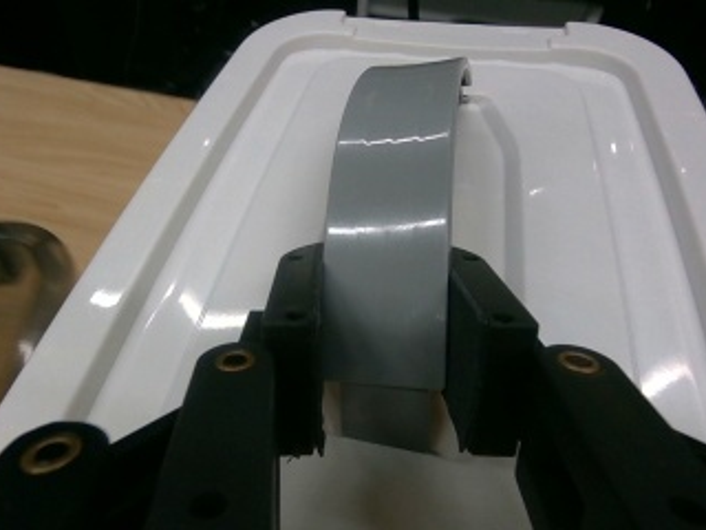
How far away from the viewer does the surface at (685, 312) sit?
11.2 cm
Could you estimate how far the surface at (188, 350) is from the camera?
11.0 cm
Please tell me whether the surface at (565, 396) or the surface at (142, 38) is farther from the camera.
the surface at (142, 38)
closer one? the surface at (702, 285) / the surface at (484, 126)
the surface at (702, 285)
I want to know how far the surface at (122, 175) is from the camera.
41.5 cm
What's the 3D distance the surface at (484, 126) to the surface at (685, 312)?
9.4 cm
